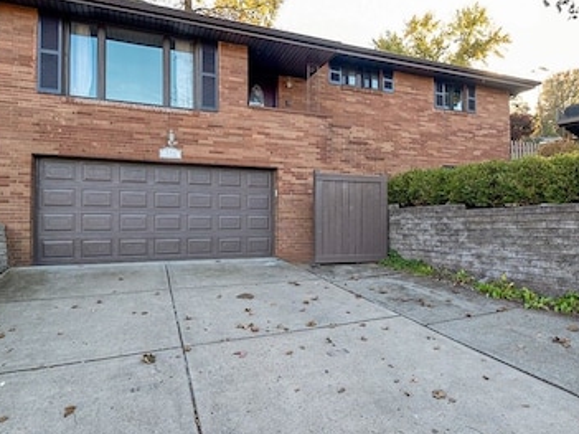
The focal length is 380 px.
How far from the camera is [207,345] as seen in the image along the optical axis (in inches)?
152

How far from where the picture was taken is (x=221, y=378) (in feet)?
10.5

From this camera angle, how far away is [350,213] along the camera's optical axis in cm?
858

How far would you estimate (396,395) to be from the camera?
292cm

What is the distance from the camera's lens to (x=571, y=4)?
6844 mm

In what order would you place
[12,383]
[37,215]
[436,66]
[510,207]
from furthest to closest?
[436,66] → [37,215] → [510,207] → [12,383]

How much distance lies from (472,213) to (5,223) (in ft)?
27.3

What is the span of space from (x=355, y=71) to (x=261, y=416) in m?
10.4

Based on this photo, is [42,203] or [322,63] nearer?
[42,203]

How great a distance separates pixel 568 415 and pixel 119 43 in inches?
355

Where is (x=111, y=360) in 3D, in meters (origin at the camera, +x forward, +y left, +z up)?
(3.54, 1.62, -1.31)

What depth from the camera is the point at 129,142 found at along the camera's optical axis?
7711mm

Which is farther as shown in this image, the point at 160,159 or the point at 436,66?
the point at 436,66

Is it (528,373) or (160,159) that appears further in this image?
(160,159)

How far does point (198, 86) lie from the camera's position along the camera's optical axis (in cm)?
835

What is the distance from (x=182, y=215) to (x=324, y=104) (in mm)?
5154

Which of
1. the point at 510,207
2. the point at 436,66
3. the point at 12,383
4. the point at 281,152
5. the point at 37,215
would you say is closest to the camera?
the point at 12,383

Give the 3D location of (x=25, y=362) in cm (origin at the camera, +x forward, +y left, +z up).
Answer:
(350, 237, -131)

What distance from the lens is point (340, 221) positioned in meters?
8.50

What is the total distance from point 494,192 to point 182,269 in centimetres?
576

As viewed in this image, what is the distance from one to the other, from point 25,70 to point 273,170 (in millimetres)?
5162

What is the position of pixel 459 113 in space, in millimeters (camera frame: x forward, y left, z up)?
(12136, -5487, 3350)

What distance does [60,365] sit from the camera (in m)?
3.43
